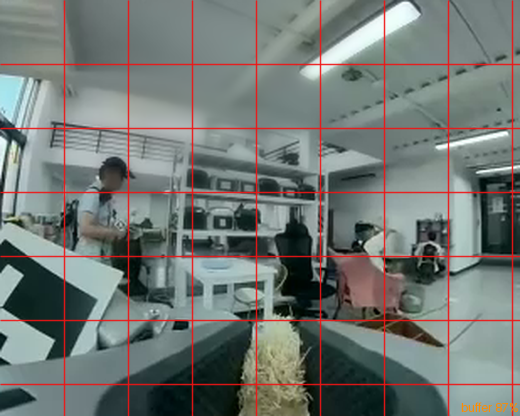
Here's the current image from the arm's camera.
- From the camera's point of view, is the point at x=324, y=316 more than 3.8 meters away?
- nope
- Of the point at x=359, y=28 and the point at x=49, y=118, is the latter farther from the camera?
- yep
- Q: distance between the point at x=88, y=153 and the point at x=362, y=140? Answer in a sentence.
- The Euclidean distance from the point at x=88, y=153 to the point at x=362, y=140 measures 7.93 meters.
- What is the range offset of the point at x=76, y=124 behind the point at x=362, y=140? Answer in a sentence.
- How much farther the point at x=76, y=124 is than the point at x=362, y=140 from the camera: 2.24 meters.
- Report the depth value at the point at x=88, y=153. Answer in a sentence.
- The range from the camera to the point at x=88, y=153 is 7.21 meters.
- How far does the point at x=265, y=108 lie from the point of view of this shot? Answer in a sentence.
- Measured from the camera, the point at x=265, y=108 is 3.78 meters away.
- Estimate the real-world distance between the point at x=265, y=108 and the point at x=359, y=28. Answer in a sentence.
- Between the point at x=265, y=108 and the point at x=359, y=28, the distance is 2.36 meters.
